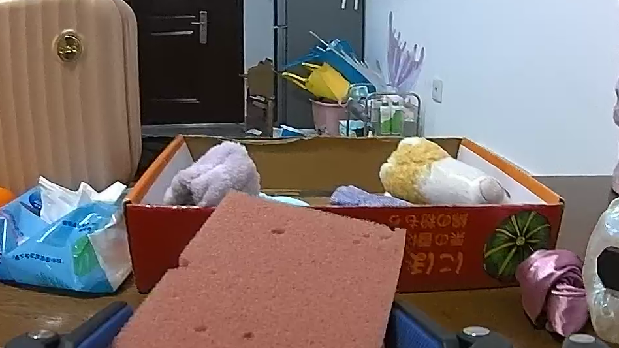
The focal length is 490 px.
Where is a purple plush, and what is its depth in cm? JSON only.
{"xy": [215, 170], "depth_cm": 33.0}
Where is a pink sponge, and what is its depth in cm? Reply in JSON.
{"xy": [283, 275], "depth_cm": 14.3}
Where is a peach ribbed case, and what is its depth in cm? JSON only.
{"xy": [15, 92], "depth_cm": 43.0}
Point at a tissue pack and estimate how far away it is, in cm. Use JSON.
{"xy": [55, 236], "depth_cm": 34.2}
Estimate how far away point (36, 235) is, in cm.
34.2
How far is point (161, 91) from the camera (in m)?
4.689
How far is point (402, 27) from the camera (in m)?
2.206
